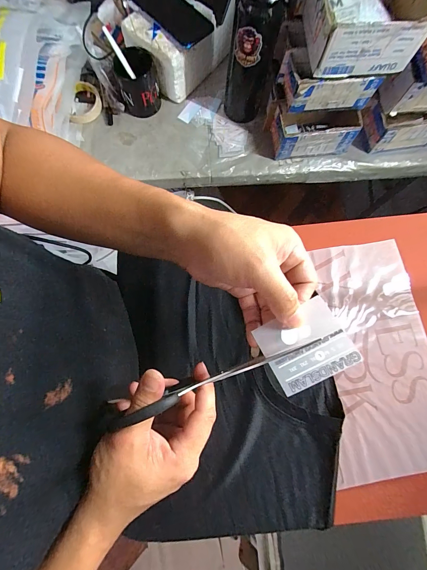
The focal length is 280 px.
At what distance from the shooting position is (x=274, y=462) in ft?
1.228

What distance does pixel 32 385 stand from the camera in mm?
195

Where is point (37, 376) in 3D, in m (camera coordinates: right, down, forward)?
(-0.125, 0.065, 0.199)

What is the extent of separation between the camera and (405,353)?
15.97 inches

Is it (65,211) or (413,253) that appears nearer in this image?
(65,211)

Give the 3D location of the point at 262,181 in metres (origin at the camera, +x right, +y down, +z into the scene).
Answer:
(0.109, -0.232, 0.624)

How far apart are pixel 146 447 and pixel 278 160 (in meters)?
0.592

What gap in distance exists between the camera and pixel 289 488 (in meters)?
0.369

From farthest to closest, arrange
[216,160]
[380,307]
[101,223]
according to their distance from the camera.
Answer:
[216,160], [380,307], [101,223]

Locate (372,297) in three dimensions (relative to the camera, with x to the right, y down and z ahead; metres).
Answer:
(0.232, 0.018, 0.417)

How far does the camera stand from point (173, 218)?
0.208 meters

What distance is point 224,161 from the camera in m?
0.609

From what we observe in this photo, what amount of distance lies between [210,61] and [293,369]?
673 mm

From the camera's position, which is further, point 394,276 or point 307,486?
point 394,276

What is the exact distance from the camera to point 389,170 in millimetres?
622

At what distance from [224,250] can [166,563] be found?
1.487 meters

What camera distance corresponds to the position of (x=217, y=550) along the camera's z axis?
1155mm

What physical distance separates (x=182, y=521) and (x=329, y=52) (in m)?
0.684

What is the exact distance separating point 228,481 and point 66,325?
0.947ft

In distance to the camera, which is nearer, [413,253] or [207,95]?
[413,253]

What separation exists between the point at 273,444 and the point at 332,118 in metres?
0.634

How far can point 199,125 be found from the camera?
2.078 feet

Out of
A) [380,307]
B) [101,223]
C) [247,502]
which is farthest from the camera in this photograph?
[380,307]
